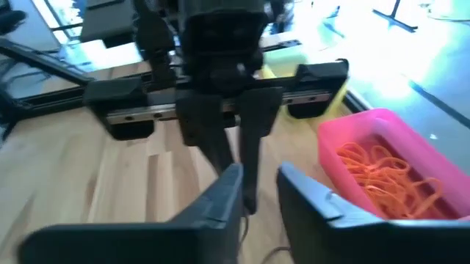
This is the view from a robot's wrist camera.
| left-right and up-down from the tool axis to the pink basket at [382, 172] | 0.193 m to the right, 0.118 m down |
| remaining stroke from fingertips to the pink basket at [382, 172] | 0.203 m |
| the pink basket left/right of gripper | Right |
